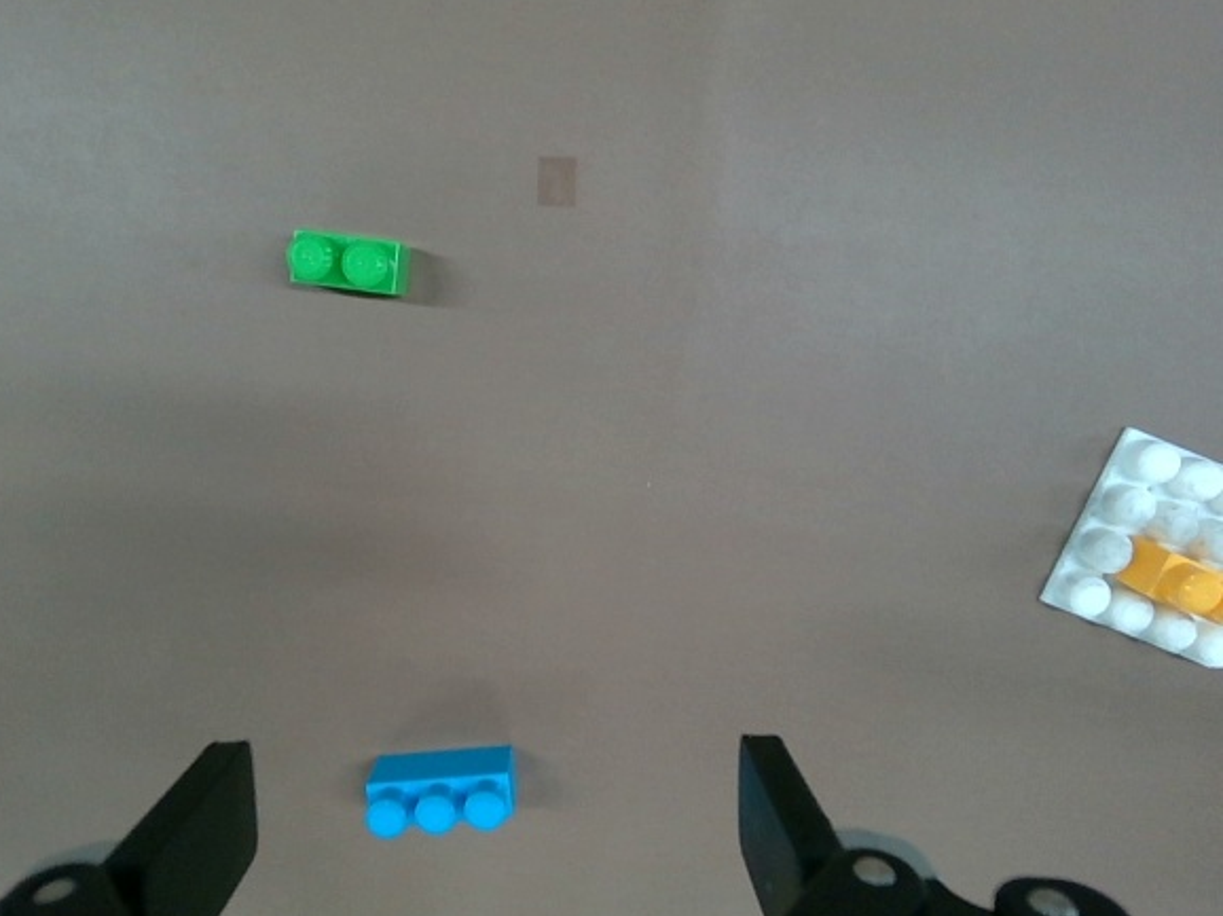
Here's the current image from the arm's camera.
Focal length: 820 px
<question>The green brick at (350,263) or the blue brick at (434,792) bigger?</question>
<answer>blue brick</answer>
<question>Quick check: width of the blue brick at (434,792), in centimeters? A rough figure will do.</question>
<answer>5</answer>
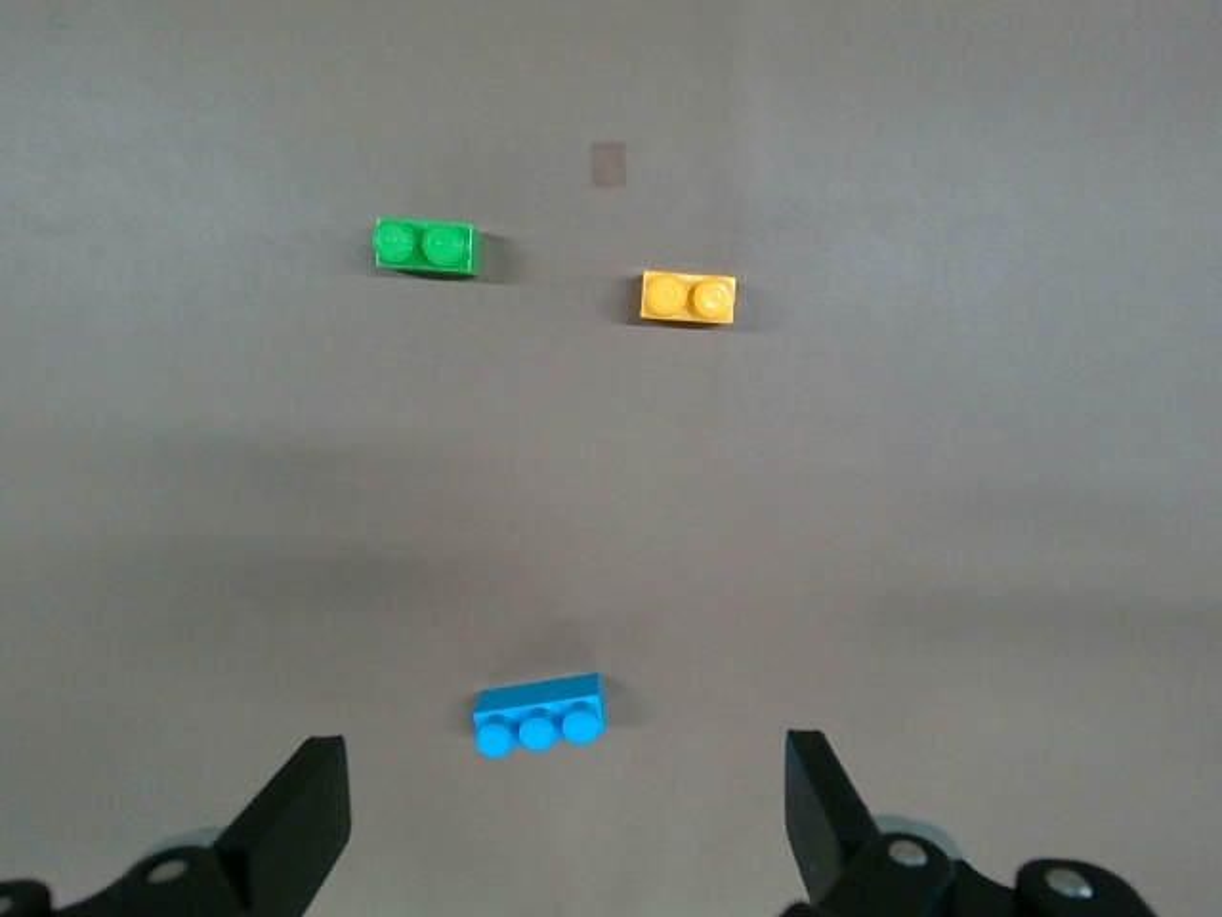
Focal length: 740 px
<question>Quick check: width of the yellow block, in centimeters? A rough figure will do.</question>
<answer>3</answer>
